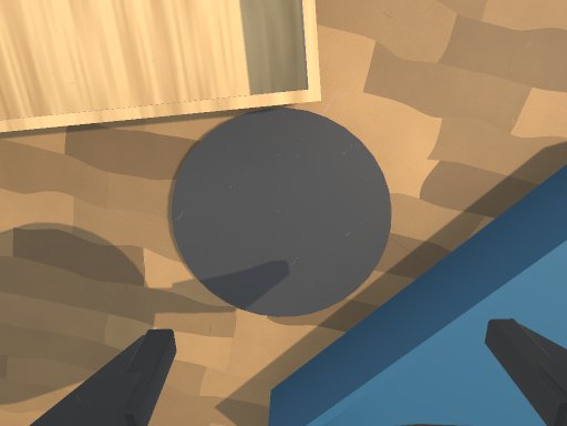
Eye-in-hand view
Along the camera's viewing axis, the tray at pixel (433,315) is 16.1 cm out.
For the spot at pixel (389,373) versus the spot at pixel (213,311), closer to the camera is the spot at pixel (389,373).
The camera is separated from the spot at pixel (483,155) by 16.9 cm.
The coaster at pixel (281,212) has a depth from the camera of 17.6 cm.
Going straight from the coaster at pixel (281,212) to the tray at pixel (433,315) covers 8.0 cm.
The image puts the spot at pixel (440,104) at a depth of 16.3 cm.
The spot at pixel (218,241) sits 18.1 cm from the camera.
The distance between the camera and the spot at pixel (222,44) comes out to 15.5 cm.
